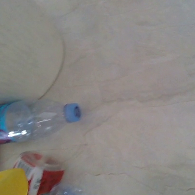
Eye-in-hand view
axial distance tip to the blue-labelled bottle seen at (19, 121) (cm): 20.0
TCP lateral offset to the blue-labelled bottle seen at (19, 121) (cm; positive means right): -16.2
